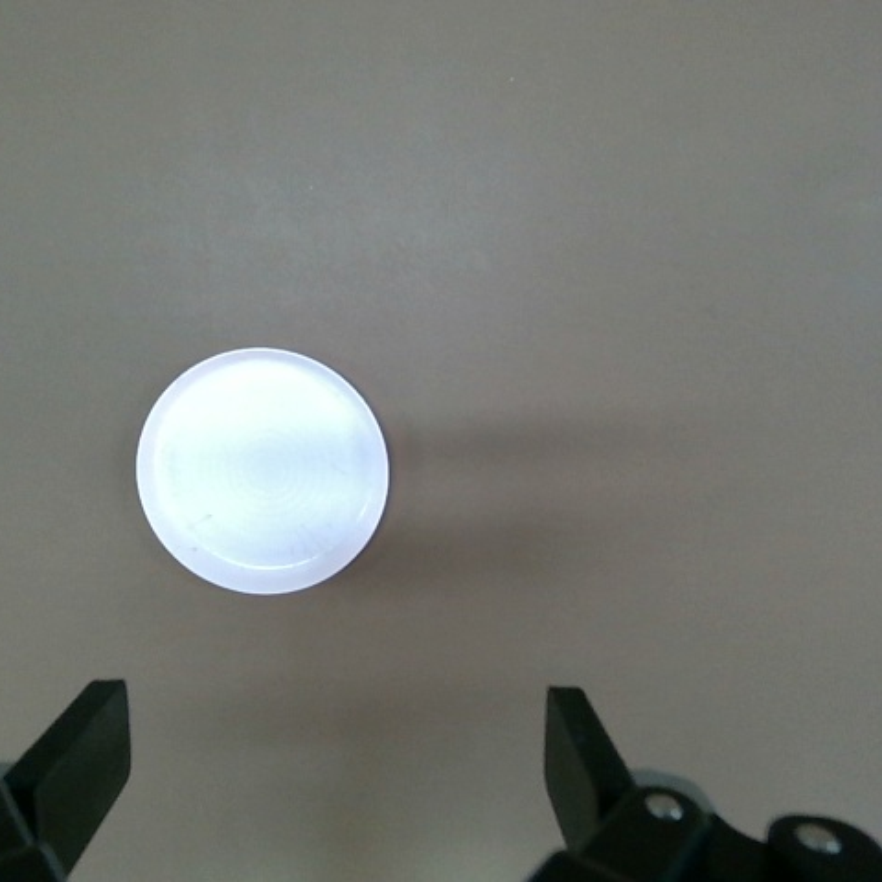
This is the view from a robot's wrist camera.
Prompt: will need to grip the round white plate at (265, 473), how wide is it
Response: About 0.187 m

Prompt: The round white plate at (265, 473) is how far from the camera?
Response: About 0.536 m

